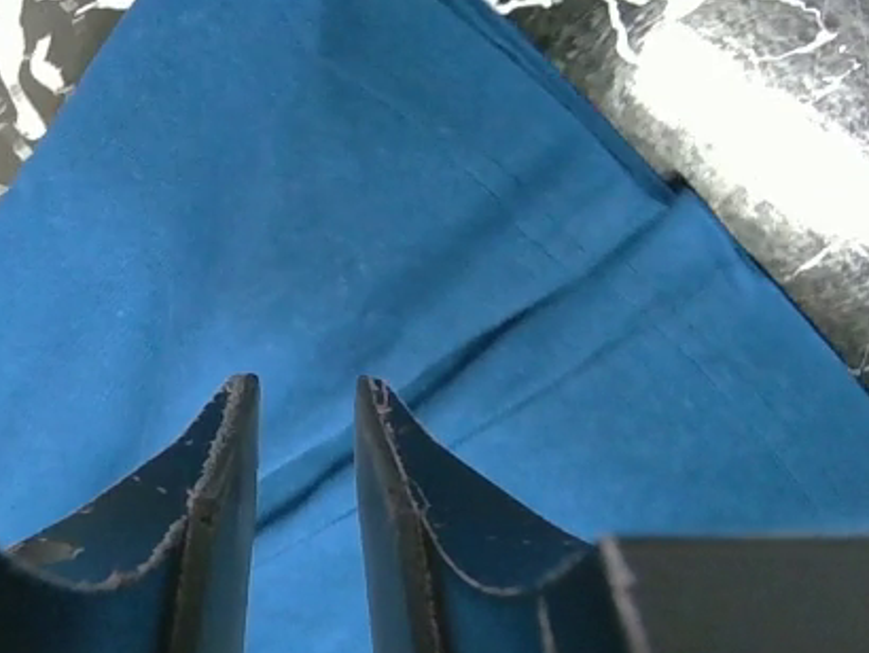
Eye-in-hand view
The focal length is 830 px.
How much does the wrist need to advance for the fingertips to be even with the blue cloth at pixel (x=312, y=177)?
[A] 5.1 cm [B] 8.4 cm
A
